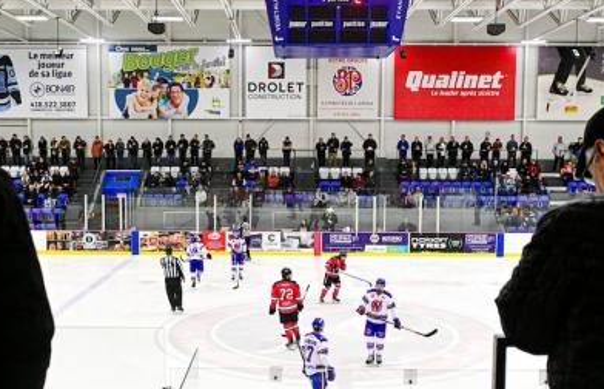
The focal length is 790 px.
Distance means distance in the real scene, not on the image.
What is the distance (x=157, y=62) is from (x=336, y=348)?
2116 cm

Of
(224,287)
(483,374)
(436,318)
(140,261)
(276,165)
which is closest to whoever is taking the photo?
(483,374)

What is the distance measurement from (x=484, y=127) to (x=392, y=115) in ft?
12.5

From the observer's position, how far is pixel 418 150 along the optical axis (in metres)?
29.1

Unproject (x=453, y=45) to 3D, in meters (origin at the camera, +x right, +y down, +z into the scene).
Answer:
(6.02, -5.91, 31.60)

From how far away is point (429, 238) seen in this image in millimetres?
22595

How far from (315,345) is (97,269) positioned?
12095 millimetres

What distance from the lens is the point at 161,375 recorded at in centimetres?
864

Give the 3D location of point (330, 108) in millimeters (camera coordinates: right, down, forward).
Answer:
(1130, -3425, 31654)

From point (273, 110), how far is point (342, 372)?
2202cm

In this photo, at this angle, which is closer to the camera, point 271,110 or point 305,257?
point 305,257

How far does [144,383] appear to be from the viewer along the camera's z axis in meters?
8.64

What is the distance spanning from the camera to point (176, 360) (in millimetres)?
11424

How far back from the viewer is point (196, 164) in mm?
29416

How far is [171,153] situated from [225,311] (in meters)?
15.0

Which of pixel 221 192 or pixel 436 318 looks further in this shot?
pixel 221 192

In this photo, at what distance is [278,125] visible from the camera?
105 feet

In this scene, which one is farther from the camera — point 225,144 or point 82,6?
point 225,144

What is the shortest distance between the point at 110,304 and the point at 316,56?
6405mm

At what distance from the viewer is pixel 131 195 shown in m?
23.8

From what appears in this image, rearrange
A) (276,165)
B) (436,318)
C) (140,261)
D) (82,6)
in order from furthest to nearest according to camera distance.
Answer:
(276,165) → (82,6) → (140,261) → (436,318)

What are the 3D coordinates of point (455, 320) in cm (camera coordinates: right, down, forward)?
(280, 230, 1455)

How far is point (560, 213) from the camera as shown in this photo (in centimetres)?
161
